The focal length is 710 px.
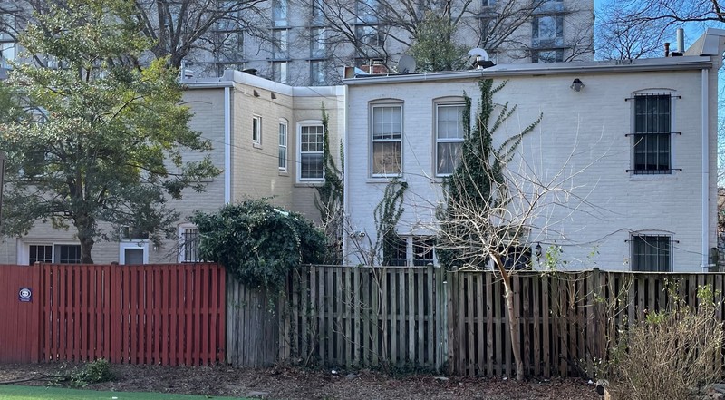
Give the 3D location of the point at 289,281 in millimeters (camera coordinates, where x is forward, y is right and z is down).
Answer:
(10797, -1117, 1249)

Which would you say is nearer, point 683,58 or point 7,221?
point 7,221

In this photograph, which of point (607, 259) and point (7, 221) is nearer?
point (7, 221)

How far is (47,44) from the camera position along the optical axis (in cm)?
1245

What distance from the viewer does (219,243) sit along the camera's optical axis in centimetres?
1049

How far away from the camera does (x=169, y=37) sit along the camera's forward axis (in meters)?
31.4

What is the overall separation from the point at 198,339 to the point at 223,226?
1870mm

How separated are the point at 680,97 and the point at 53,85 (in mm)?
12521

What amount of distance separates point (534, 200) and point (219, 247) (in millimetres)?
4678

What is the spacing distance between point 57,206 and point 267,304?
4.53m

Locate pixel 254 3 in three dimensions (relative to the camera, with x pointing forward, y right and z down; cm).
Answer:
(3319, -510, -925)

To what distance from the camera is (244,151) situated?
64.0 ft

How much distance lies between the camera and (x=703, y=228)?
14.8 m

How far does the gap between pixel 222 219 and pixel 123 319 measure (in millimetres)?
2389

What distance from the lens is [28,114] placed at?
1282 centimetres

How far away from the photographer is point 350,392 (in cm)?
942

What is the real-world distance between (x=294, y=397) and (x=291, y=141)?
45.4 feet

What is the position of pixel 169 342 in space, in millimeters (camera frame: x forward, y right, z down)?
(11023, -3010, 2224)

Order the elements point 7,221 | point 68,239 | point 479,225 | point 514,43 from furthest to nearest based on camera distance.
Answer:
point 514,43, point 68,239, point 7,221, point 479,225

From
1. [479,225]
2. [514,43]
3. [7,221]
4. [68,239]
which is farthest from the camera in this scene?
[514,43]

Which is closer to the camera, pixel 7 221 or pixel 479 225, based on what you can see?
pixel 479 225

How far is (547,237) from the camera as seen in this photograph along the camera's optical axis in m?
15.5

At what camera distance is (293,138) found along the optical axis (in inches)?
877
